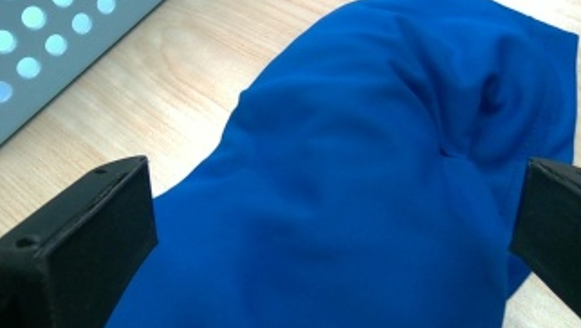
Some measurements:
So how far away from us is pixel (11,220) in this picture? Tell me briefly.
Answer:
The estimated depth of pixel (11,220) from the camera is 159 mm.
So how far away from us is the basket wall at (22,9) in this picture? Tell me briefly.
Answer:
The estimated depth of the basket wall at (22,9) from the camera is 150 mm.
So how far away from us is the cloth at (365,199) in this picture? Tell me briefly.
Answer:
The estimated depth of the cloth at (365,199) from the camera is 110 mm.
